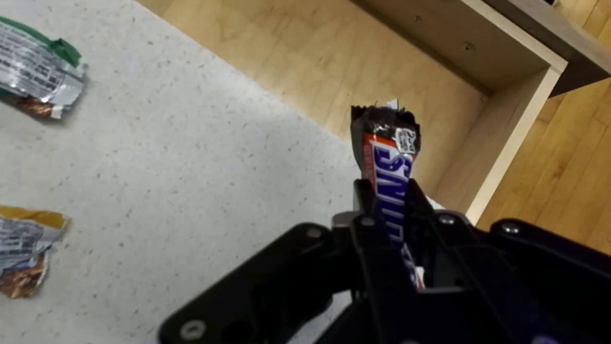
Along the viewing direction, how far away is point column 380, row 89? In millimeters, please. Roughly 418 millimeters from the viewpoint.
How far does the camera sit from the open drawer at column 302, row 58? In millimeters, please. Approximately 411 millimeters.
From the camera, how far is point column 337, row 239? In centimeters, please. I'd estimate 12.8 centimeters.
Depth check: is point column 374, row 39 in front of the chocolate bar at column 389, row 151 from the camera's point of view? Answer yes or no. No.
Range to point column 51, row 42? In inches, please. It's about 8.8 inches away.
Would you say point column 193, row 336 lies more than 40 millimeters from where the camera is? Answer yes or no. Yes.
